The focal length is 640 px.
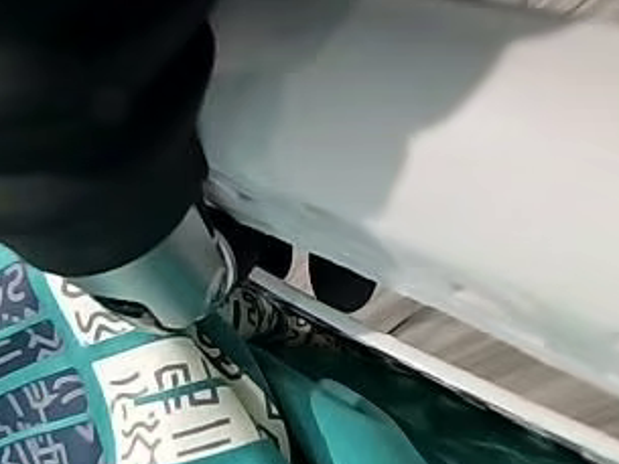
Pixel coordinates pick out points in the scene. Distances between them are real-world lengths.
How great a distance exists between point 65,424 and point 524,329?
0.341 feet

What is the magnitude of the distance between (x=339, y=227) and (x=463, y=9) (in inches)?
1.19

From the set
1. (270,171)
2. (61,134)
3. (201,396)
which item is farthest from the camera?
(201,396)

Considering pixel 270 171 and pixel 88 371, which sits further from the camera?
pixel 88 371

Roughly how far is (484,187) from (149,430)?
9.1cm

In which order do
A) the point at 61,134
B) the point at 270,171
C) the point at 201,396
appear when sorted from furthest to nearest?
the point at 201,396 > the point at 270,171 > the point at 61,134

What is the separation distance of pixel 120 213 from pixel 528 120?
4.8cm

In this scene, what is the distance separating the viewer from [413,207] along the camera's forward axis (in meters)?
0.076

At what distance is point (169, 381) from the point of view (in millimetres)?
128

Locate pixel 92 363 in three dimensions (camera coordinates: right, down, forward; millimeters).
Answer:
(-47, 29, 136)

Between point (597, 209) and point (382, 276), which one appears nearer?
point (597, 209)

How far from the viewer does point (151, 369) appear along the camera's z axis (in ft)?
0.429

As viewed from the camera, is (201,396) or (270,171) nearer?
(270,171)

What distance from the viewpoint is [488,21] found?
0.248ft

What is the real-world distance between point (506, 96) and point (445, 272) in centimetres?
2.2

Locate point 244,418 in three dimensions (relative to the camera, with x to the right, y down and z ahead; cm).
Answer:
(-1.3, 3.8, 12.8)

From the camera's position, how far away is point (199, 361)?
132 mm

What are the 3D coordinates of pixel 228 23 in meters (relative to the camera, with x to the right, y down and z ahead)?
(-0.011, -0.028, 0.088)

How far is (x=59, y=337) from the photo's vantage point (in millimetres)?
139

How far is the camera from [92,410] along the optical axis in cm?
13.6

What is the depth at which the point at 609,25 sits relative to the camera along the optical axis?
74mm

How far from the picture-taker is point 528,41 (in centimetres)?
7.3

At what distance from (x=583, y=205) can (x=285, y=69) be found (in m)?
0.039
